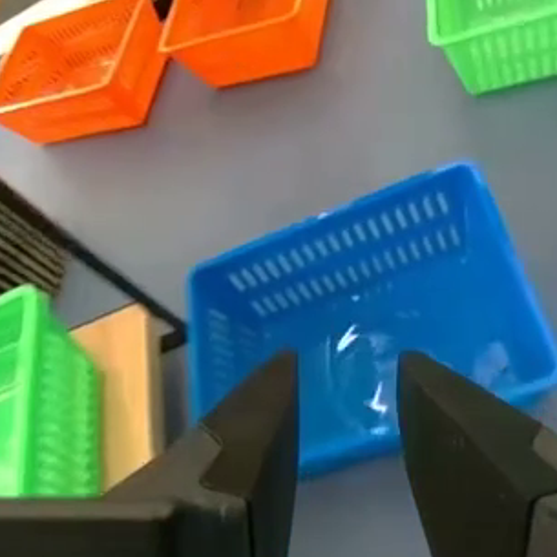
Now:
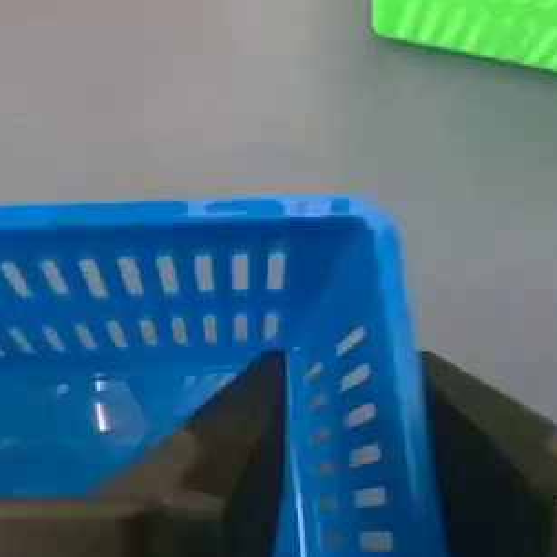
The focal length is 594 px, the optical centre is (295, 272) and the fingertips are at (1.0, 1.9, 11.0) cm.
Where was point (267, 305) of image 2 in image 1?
[442, 222]
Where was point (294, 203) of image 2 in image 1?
[432, 169]
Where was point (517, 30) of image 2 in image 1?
[540, 61]
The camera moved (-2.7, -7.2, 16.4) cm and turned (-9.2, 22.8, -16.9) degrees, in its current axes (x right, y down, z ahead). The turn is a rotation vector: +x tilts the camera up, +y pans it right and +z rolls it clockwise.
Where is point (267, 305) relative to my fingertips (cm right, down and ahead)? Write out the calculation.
Same point in image 1: (442, 222)
Lens distortion: small
Corrected for the turn = (442, 222) rotated by (9.2, -22.8, 16.9) degrees = (228, 137)
Parallax in y = 137 - 305 = -168 px
Pixels from centre = 137 - 272 = -135 px
Depth = (focal length × move down - pixels from centre × move ahead) / parallax = (594 × (-7.2) - (-135) × 16.4) / (-168) = (-4276.8 - (-2214)) / (-168) = -2062.8 / (-168) = 12.3 cm
Right of the camera = (x - centre x) × depth / focal length = (267 - 295) × 12.3 / 594 = -0.6 cm
Down from the camera = (y - centre y) × depth / focal length = (305 - 272) × 12.3 / 594 = 0.7 cm
From the fingertips = (right, down, depth) - fingertips = (-0.6, 0.7, 12.3) - (1.0, 1.9, 11.0) = (-1.6, -1.2, 1.3) cm
Would the fingertips close on that exact spot? no
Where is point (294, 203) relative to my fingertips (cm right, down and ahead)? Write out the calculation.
Same point in image 1: (432, 169)
Lens distortion: small
Corrected for the turn = (432, 169) rotated by (9.2, -22.8, 16.9) degrees = (235, 81)
Parallax in y = 81 - 203 = -122 px
Pixels from centre = 81 - 272 = -191 px
Depth = (focal length × move down - pixels from centre × move ahead) / parallax = (594 × (-7.2) - (-191) × 16.4) / (-122) = (-4276.8 - (-3132.4)) / (-122) = -1144.4 / (-122) = 9.4 cm
Right of the camera = (x - centre x) × depth / focal length = (294 - 295) × 9.4 / 594 = 0.0 cm
Down from the camera = (y - centre y) × depth / focal length = (203 - 272) × 9.4 / 594 = -1.1 cm
From the fingertips = (right, down, depth) - fingertips = (0.0, -1.1, 9.4) - (1.0, 1.9, 11.0) = (-1.0, -3.0, -1.6) cm
Would the fingertips close on that exact spot? no
